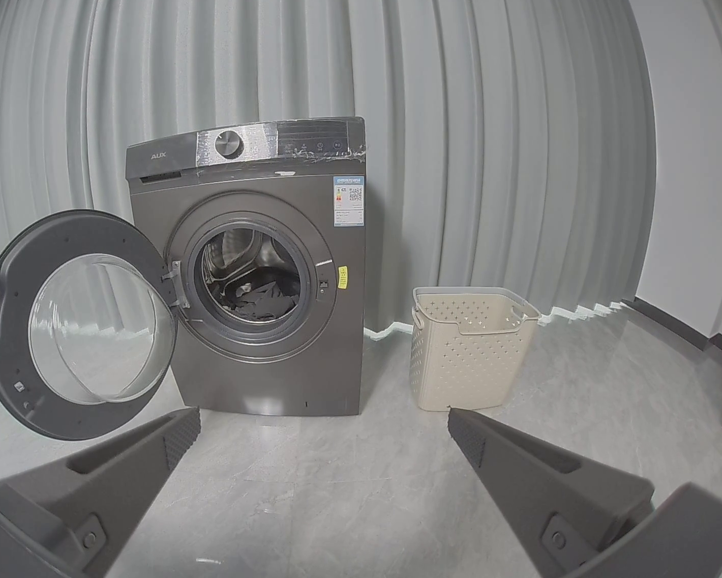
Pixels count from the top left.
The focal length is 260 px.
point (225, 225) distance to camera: 54.3 cm
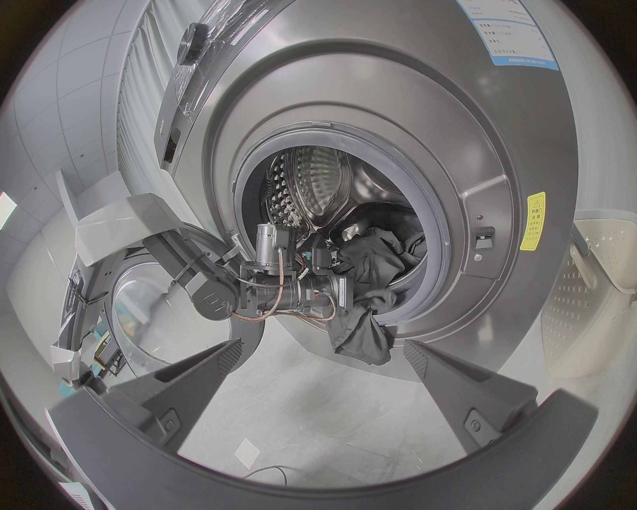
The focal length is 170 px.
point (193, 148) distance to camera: 20.7 cm
